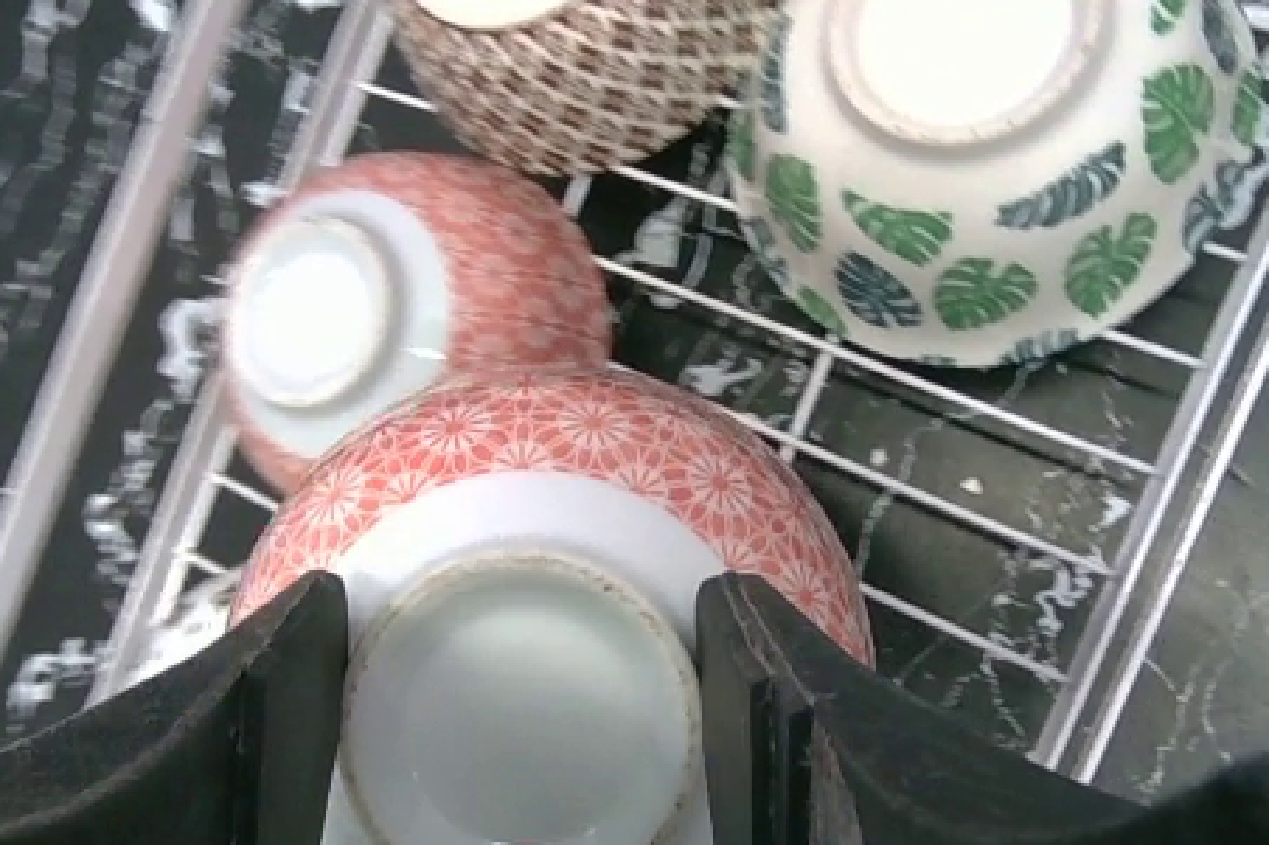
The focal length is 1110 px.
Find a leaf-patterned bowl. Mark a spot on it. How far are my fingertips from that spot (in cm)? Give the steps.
Where the fingertips would meet: at (531, 592), depth ≈ 14.9 cm
Leaf-patterned bowl: at (992, 136), depth ≈ 21.8 cm
Ahead = object depth − fingertip depth = 21.8 − 14.9 = 6.9 cm
Right of the fingertips ≈ 8.8 cm
Down from the fingertips ≈ -8.3 cm
Straight-line distance = √(ahead² + right² + down²) = √(6.9² + 8.8² + (-8.3)²) = 13.9 cm
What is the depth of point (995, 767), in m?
0.079
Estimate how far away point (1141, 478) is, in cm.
29.0
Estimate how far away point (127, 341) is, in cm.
42.8
